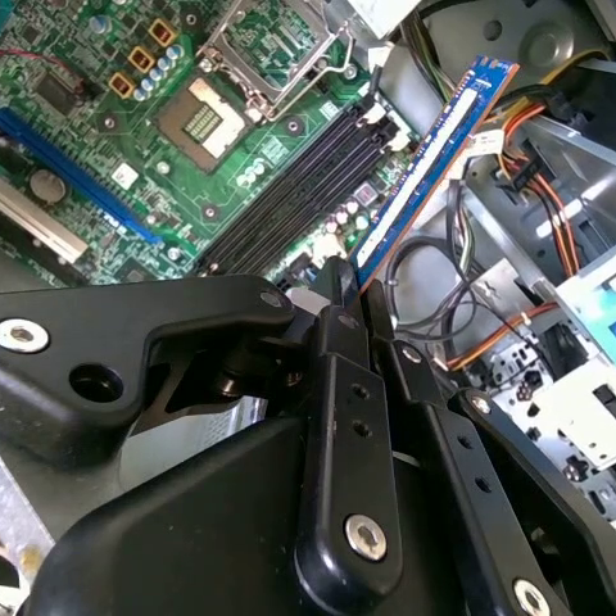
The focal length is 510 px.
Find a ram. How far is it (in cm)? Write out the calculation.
Pixel: (430, 168)
Edge pixels: (358, 271), (498, 60)
Span in pixels = √((498 − 358)² + (271 − 60)²) = 253 px
True span ≈ 7.0 cm
Distance from the camera = focal length × true span / span in pixels = 510 × 7.0 / 253 = 14.1 cm
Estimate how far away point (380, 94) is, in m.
0.284
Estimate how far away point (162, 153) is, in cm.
30.2
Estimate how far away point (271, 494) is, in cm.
7.1
